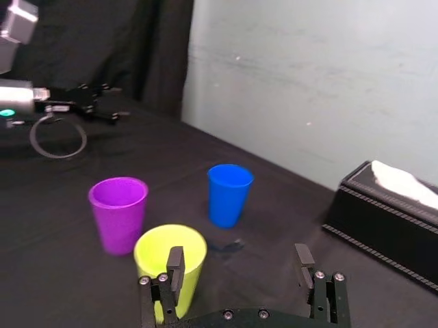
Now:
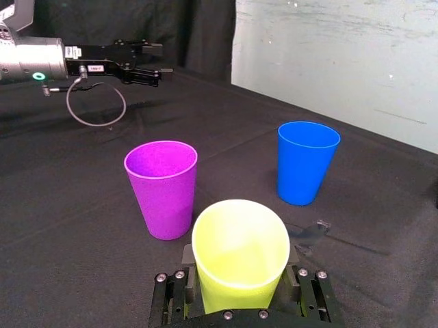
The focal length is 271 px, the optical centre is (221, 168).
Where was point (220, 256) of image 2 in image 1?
[160, 263]
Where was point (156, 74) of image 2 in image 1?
[115, 116]
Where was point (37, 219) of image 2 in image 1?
[5, 239]
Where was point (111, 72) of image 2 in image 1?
[74, 112]
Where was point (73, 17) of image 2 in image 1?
[33, 48]
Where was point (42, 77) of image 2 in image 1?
[9, 114]
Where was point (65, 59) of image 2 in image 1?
[34, 100]
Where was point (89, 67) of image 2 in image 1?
[55, 107]
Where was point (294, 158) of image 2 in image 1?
[219, 193]
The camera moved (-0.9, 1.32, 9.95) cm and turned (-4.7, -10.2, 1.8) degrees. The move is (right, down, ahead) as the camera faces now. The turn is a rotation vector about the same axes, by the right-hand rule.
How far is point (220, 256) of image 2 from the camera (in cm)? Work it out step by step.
Match in image 1: (160, 263)
Lens distortion: small
Corrected for the turn = (160, 263) rotated by (4.7, 10.2, -1.8) degrees = (213, 238)
Shift in y = 238 - 256 = -18 px
Pixels from centre = 238 - 168 = 70 px
Depth = (focal length · move down - pixels from centre · move ahead) / shift = (271 · 1.32 - 70 · 9.95) / (-18) = (357.72 - 696.5) / (-18) = -338.78 / (-18) = 18.8 cm
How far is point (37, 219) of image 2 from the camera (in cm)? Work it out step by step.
Match in image 1: (5, 239)
Lens distortion: small
Corrected for the turn = (5, 239) rotated by (4.7, 10.2, -1.8) degrees = (79, 214)
Shift in x = 79 - 37 = 42 px
Pixels from centre = 79 - 221 = -142 px
Depth = (focal length · move right - pixels from centre · move ahead) / shift = (271 · (-0.9) - (-142) · 9.95) / 42 = (-243.9 - (-1412.9)) / 42 = 1169 / 42 = 27.8 cm
